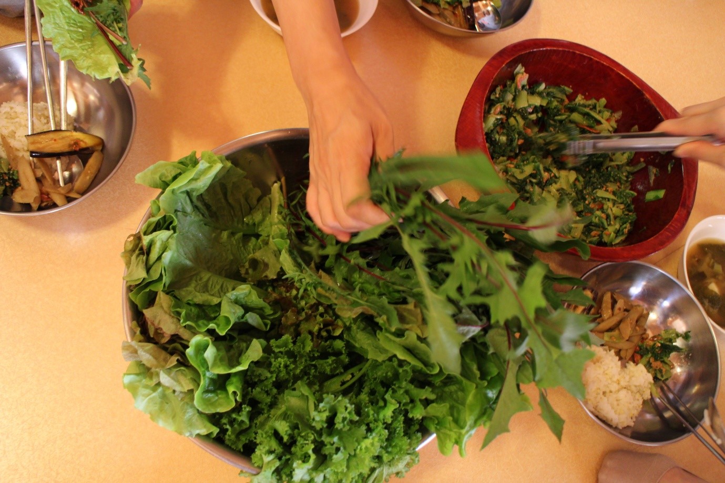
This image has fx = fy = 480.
<question>Which has the lower depth value, the sliced eggplant at (61, 143) or the red lacquered bowl at (618, 97)?</question>
<answer>the sliced eggplant</answer>
<question>Does a 6 cm opening suffice to grasp the sliced eggplant at (61, 143) across its width? Yes or no?</question>
<answer>yes</answer>
<question>I'm curious how wide the red lacquered bowl at (618, 97) is. Use centimetres.</question>
<answer>about 28.9 cm</answer>
<question>How long do you think the sliced eggplant at (61, 143) is, in centimetres?</question>
<answer>about 7.7 cm</answer>
